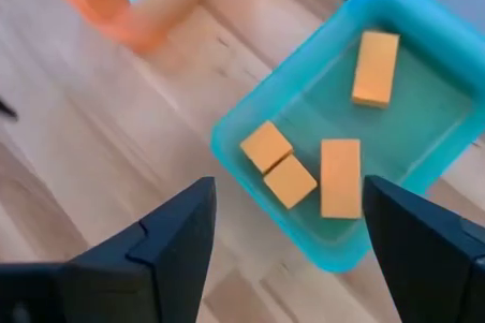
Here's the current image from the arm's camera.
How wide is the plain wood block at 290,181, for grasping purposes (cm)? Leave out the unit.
2.9
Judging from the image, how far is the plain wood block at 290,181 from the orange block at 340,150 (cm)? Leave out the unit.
4.9
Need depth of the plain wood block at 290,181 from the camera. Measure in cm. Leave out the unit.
26.5
